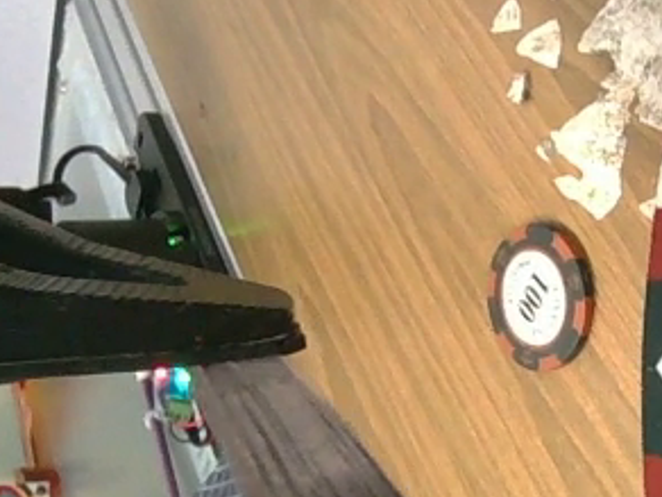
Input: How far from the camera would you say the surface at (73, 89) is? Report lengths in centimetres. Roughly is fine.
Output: about 68 cm
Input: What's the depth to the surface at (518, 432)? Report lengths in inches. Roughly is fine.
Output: about 10 in
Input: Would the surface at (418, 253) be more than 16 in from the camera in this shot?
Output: no
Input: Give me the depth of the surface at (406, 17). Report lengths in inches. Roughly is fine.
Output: about 11 in
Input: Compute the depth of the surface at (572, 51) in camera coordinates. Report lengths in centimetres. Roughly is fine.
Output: about 22 cm
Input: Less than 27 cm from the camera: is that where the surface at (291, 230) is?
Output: no
